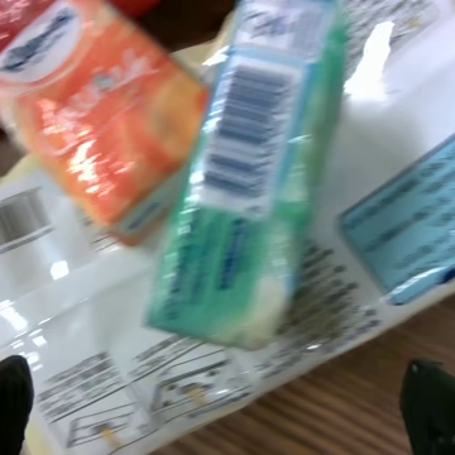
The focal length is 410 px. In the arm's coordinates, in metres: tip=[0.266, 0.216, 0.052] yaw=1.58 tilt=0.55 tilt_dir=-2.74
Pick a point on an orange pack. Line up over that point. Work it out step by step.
Orange pack: pixel (89, 94)
Spot straight below the gripper: (238, 349)
Error right in the picture ≈ -0.041 m
Error up in the picture ≈ 0.076 m
Picture right, in the arm's axes = (cos(yaw), sin(yaw)) = (cos(1.58), sin(1.58)) = (-0.009, 1.000)
Picture up, in the arm's axes = (-sin(yaw), cos(yaw)) = (-1.000, -0.009)
Move = error right × picture right + error up × picture up = -0.041 × (-0.009, 1.000) + 0.076 × (-1.000, -0.009) = (-0.076, -0.042) m
New position = tip + move = (0.266, 0.216) + (-0.076, -0.042) = (0.190, 0.174) m
Distance to move = √((-0.076)² + (-0.042)²) = 0.087 m
Already lined up (within 0.02 m)? 0.087 ≥ 0.02, so no
